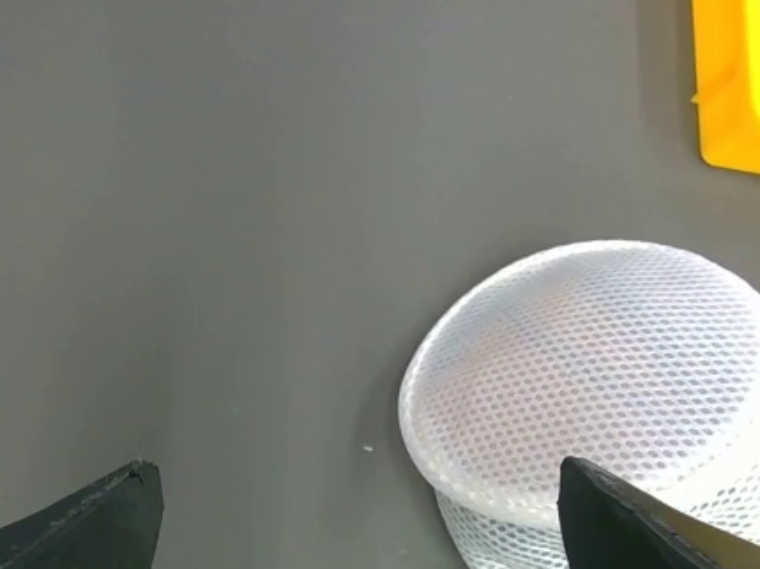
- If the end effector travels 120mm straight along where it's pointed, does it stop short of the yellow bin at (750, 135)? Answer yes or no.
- yes
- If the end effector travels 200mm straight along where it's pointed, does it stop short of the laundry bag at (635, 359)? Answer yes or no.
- no
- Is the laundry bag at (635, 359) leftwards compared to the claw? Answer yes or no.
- no
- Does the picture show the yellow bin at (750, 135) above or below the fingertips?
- above
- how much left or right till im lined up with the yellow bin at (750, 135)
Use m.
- 0.215m right
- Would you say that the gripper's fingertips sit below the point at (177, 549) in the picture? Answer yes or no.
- no
